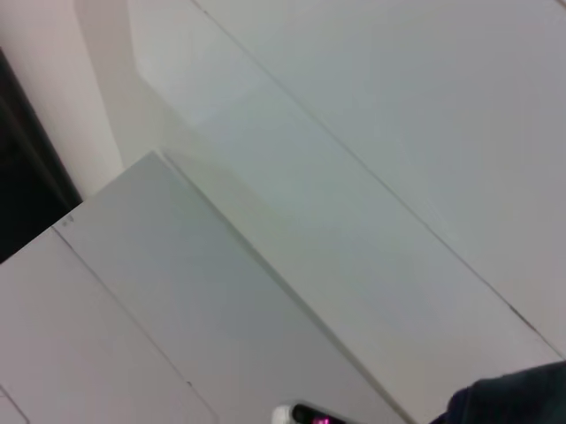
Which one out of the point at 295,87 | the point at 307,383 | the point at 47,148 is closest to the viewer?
the point at 295,87

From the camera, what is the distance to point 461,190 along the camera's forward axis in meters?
0.652

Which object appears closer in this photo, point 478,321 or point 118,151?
point 478,321

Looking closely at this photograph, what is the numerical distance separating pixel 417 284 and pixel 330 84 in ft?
1.215

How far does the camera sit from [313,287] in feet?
4.230

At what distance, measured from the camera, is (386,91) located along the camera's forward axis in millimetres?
633

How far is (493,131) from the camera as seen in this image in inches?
22.06

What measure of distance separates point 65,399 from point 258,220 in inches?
28.43

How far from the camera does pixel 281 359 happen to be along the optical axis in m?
1.463

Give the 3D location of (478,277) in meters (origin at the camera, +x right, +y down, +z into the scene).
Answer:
(0.259, 0.088, 0.740)

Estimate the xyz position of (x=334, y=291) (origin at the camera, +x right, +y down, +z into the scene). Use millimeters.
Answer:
(101, 171, 1187)

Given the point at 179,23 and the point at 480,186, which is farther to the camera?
the point at 179,23

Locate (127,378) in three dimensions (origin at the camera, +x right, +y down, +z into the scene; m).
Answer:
(-0.431, 0.441, 1.445)

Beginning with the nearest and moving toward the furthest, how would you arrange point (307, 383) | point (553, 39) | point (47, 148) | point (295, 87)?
1. point (553, 39)
2. point (295, 87)
3. point (307, 383)
4. point (47, 148)

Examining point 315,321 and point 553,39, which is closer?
point 553,39

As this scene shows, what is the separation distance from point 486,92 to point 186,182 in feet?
3.748

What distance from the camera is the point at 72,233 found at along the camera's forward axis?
1.527 meters

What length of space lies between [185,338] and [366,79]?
40.85 inches

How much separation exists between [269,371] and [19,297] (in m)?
0.712

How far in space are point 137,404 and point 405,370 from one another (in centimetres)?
72.2

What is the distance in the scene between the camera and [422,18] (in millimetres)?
534

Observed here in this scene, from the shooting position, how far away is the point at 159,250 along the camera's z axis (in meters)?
1.524

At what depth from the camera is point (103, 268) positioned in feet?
4.948
